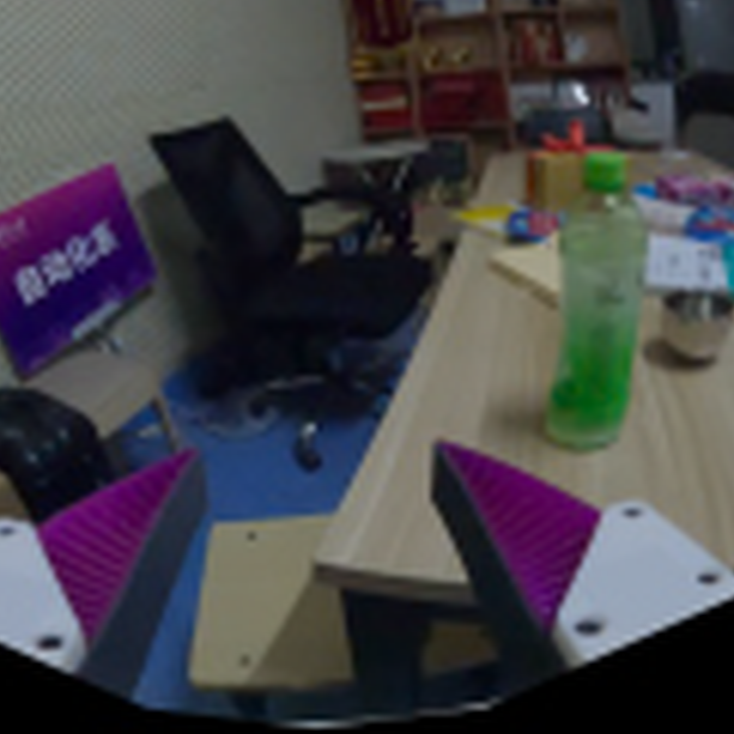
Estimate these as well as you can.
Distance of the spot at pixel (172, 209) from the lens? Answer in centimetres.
around 165 centimeters

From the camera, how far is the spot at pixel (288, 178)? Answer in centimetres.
around 233 centimeters

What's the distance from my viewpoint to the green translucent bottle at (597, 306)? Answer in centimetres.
around 33 centimeters

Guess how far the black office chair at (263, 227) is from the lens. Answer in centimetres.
around 160 centimeters

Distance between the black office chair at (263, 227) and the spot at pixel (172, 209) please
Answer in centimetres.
around 35 centimeters

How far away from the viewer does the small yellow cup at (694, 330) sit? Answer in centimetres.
around 43 centimeters

